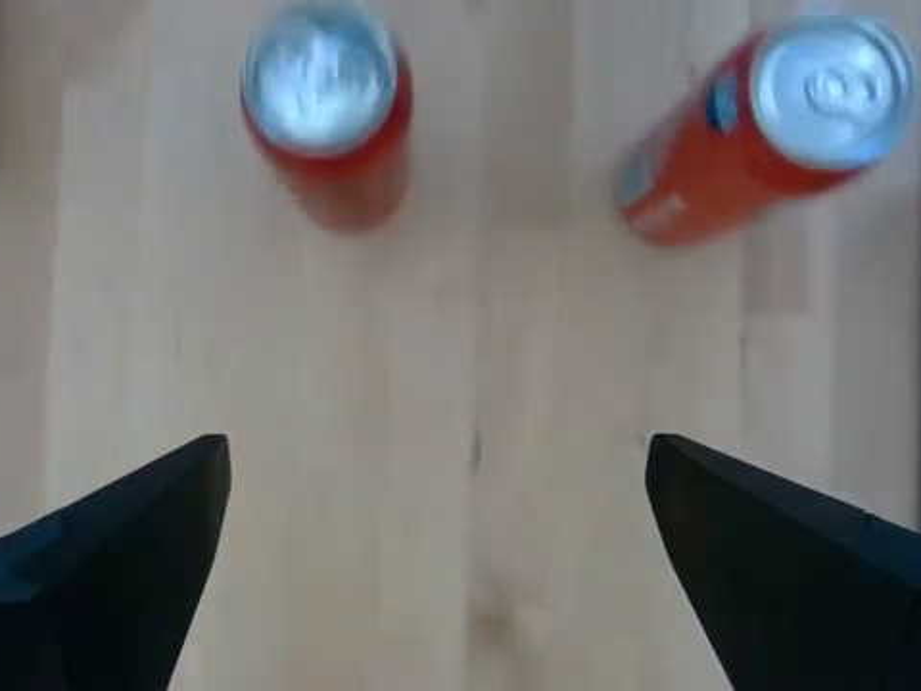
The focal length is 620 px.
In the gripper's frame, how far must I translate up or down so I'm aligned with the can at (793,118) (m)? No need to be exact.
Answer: 0.06 up
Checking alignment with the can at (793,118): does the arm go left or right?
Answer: right
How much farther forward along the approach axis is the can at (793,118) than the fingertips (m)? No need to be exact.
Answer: 0.13
